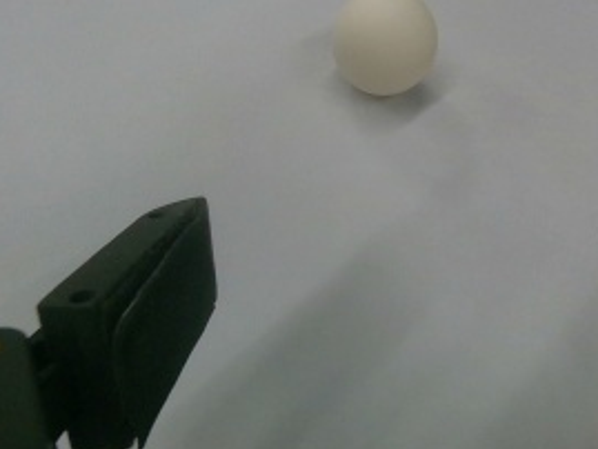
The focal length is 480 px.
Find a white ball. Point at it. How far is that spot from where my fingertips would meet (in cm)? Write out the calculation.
Where the fingertips would meet: at (403, 223), depth ≈ 11.4 cm
White ball: at (387, 30), depth ≈ 16.5 cm
Forward = object depth − fingertip depth = 16.5 − 11.4 = 5.1 cm
Right of the fingertips ≈ -0.1 cm
Down from the fingertips ≈ -6.3 cm
Total distance = √(forward² + right² + down²) = √(5.1² + (-0.1)² + (-6.3)²) = 8.1 cm
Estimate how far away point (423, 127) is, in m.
0.187
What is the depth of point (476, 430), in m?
0.130
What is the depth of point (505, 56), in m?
0.215
